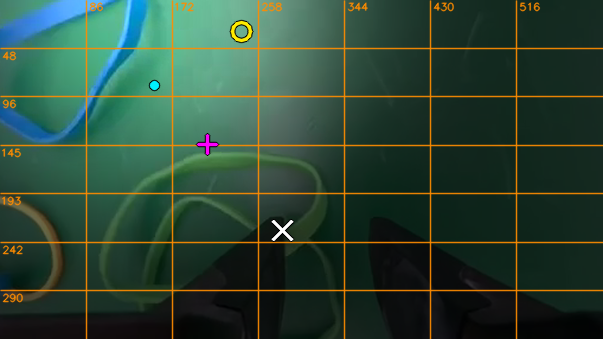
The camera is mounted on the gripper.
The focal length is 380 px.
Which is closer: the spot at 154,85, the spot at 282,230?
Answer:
the spot at 282,230
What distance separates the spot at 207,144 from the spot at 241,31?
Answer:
about 3.8cm
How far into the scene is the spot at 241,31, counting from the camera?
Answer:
about 12.4cm
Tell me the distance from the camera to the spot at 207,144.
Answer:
about 12.4cm
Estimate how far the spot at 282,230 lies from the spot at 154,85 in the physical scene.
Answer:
about 6.9cm
